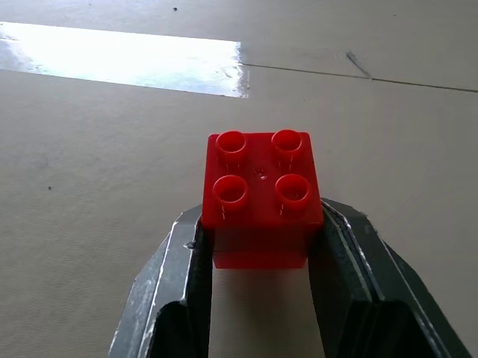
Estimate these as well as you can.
How long is the red cube physically? -> 1.7in
I'm curious how wide the red cube is. -> 1.2in
